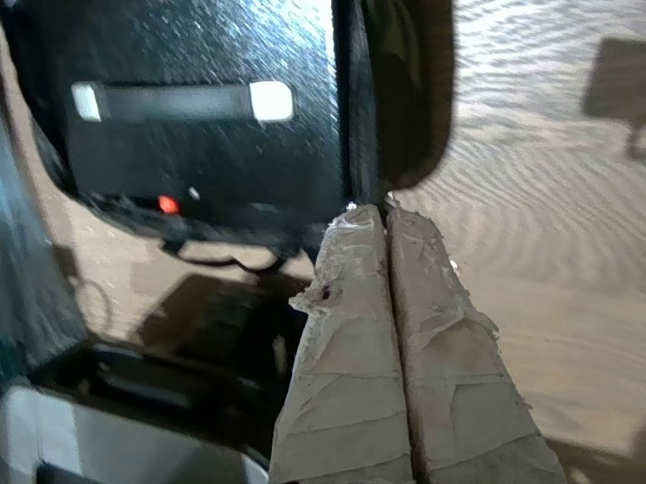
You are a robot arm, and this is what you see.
<question>Estimate how far from the lens the point at <367, 196> is. Use inches. Just the number.</question>
<answer>15.2</answer>
<question>Estimate how far from the lens the case near <199, 155> is. Use inches. Just the number.</question>
<answer>17.5</answer>
<question>Estimate how far from the lens the point at <64, 187> is. Use inches. Just the number.</question>
<answer>20.1</answer>
